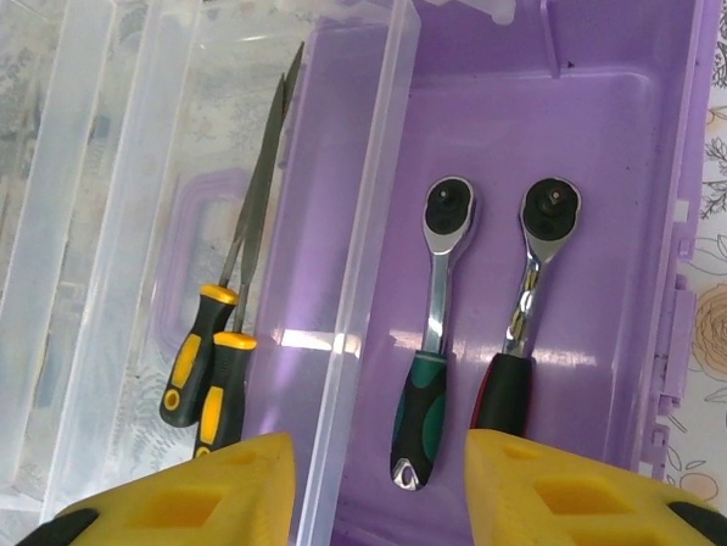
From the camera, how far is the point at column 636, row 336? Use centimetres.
20.3 centimetres
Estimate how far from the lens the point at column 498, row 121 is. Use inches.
9.5 inches
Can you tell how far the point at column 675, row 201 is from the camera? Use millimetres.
141 millimetres
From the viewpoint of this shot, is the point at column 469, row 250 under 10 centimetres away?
no
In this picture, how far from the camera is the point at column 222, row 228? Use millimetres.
319 millimetres
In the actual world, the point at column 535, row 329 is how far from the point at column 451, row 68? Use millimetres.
140 millimetres
